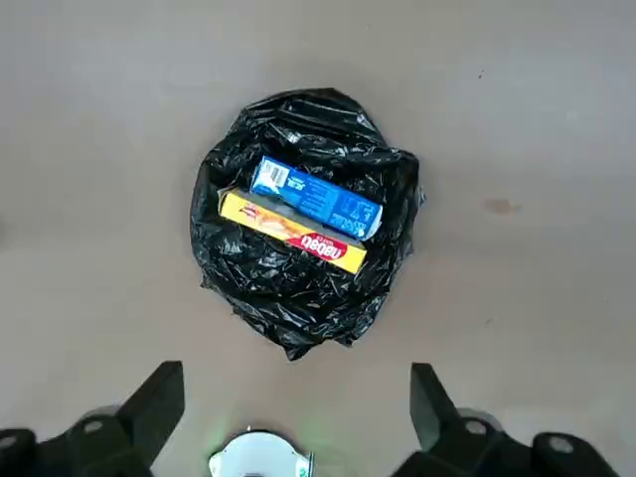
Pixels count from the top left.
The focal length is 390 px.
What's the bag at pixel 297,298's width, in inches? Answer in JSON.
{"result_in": 13}

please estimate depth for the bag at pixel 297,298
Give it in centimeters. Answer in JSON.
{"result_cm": 62}

